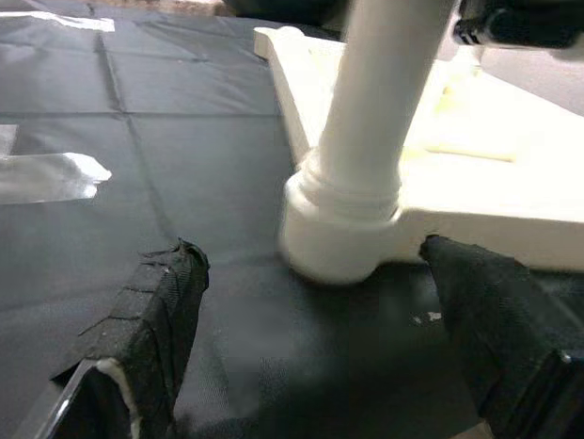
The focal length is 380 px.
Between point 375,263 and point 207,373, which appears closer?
point 207,373

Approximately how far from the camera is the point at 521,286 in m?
0.072

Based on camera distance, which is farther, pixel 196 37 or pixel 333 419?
pixel 196 37

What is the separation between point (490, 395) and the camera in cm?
7.1

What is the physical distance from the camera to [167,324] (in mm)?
74

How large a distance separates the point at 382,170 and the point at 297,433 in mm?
102

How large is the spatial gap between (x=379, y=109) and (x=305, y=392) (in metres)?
0.107

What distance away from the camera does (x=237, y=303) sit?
16.9 centimetres

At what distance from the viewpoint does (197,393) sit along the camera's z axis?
0.133 meters

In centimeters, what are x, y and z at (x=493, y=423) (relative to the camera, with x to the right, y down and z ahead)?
(3.7, 3.7, 7.0)

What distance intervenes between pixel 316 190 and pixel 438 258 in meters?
0.061

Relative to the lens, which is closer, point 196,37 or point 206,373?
point 206,373

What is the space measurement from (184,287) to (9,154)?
0.220m

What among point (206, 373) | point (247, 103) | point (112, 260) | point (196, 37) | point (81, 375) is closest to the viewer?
point (81, 375)

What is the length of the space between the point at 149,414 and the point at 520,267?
0.077m

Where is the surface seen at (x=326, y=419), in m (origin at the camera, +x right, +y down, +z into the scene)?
(0.013, 0.076, 0.145)

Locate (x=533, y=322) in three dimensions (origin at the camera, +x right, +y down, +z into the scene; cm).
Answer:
(4.1, 1.7, 6.4)

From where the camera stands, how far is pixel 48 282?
0.159 m

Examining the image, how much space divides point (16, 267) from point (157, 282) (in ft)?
0.412

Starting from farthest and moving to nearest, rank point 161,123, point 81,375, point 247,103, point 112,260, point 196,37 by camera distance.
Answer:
point 196,37
point 247,103
point 161,123
point 112,260
point 81,375

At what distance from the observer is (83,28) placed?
0.528 meters

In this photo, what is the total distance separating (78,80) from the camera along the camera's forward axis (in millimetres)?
363

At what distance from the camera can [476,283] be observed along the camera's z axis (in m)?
0.080
